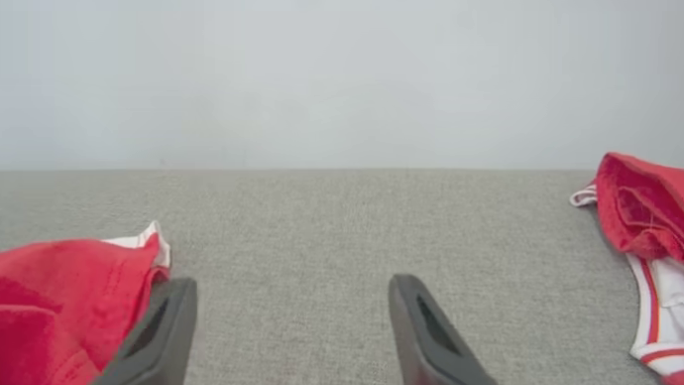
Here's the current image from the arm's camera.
What is the distance between the spot at pixel 672,88 and the spot at pixel 331,209, measured point to point (metres)? A rough figure will do.

0.40 meters

Depth ordering question: the spot at pixel 672,88 in front of the spot at pixel 232,178 relative to the camera? Reply YES or NO.

NO

The spot at pixel 73,308 — depth (metres)? A rough figure will do.

0.20 meters

The spot at pixel 524,41 or the spot at pixel 367,253, which one's closer?

The spot at pixel 367,253

depth of the spot at pixel 427,68
Measure in metres. A rough figure will do.

0.52 meters

Let me know the depth of the spot at pixel 331,209. Measure in metres. A rough figure will do.

0.32 meters

